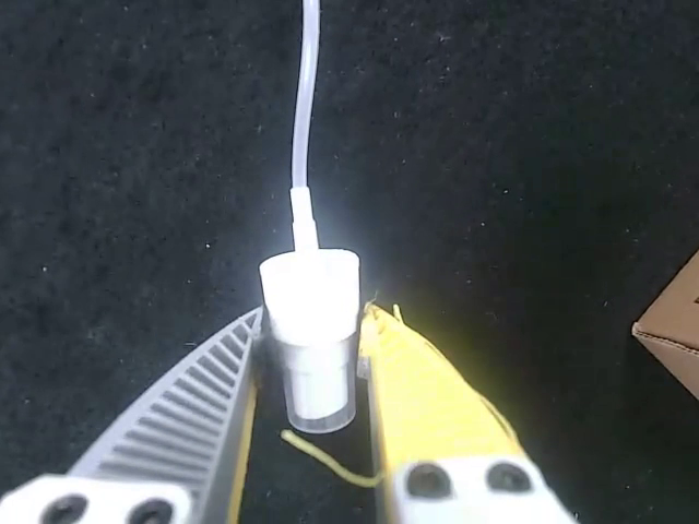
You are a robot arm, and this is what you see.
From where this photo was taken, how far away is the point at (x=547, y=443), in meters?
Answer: About 0.163 m.
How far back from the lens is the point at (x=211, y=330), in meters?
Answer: About 0.150 m.
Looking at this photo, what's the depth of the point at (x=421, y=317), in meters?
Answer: About 0.156 m.
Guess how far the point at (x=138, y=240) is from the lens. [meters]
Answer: About 0.146 m.
